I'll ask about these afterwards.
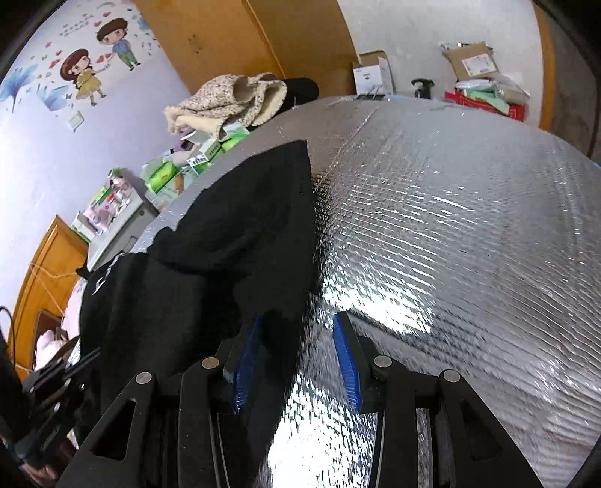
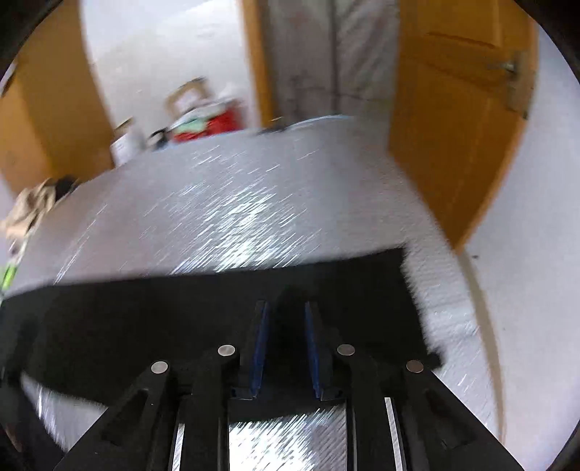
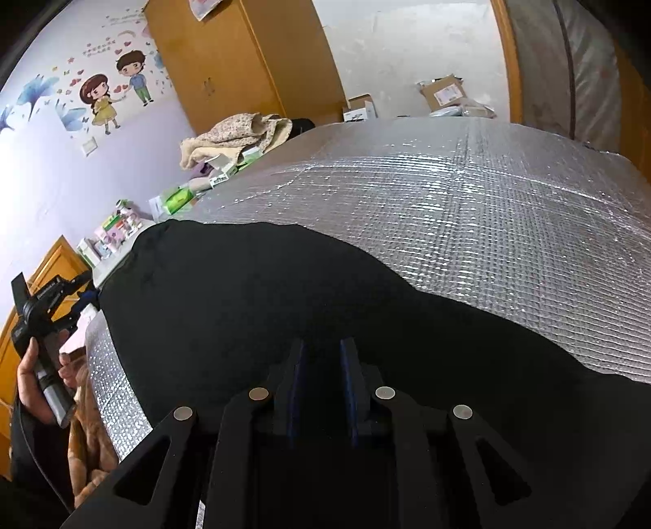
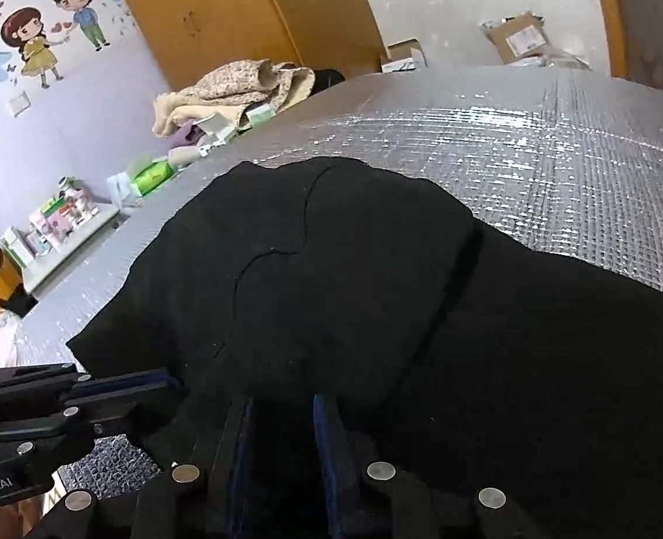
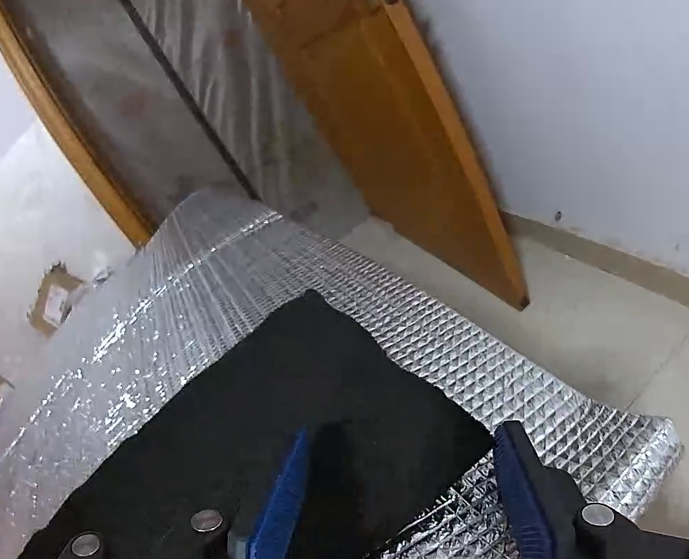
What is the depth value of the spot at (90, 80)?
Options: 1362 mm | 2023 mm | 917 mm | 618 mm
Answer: 1362 mm
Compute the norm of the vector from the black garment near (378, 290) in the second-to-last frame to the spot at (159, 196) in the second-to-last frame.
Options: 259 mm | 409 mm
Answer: 409 mm
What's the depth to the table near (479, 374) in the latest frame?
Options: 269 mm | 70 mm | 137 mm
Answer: 137 mm
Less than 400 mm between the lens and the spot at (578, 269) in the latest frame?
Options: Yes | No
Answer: No
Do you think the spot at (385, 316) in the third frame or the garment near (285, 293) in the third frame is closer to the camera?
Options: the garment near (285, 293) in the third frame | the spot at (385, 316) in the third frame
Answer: the spot at (385, 316) in the third frame
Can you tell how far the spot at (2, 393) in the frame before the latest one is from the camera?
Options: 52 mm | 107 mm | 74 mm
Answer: 107 mm
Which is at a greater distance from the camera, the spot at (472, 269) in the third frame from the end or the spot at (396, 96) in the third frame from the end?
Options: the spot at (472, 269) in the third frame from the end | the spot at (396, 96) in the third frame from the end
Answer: the spot at (396, 96) in the third frame from the end
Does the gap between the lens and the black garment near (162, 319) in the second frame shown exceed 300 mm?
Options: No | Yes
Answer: No
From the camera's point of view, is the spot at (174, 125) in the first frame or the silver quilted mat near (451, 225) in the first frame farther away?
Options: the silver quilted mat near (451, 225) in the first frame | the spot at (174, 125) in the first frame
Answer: the spot at (174, 125) in the first frame
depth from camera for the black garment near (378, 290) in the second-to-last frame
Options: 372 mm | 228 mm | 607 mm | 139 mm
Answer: 139 mm
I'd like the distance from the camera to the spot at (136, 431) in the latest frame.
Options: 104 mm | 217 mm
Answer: 217 mm
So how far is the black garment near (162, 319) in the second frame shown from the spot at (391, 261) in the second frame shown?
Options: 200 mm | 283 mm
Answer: 200 mm
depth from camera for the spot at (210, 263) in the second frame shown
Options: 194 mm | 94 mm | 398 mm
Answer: 194 mm
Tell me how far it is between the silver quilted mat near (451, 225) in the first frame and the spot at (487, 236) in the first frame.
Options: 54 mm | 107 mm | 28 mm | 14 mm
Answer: 28 mm
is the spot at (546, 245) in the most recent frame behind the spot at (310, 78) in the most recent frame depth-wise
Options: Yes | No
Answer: No
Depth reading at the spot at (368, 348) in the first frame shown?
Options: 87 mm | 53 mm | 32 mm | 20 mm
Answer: 87 mm
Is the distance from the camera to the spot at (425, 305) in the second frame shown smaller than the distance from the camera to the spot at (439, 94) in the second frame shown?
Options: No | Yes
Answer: Yes
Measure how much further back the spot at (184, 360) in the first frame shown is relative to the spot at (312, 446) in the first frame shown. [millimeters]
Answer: 27 mm
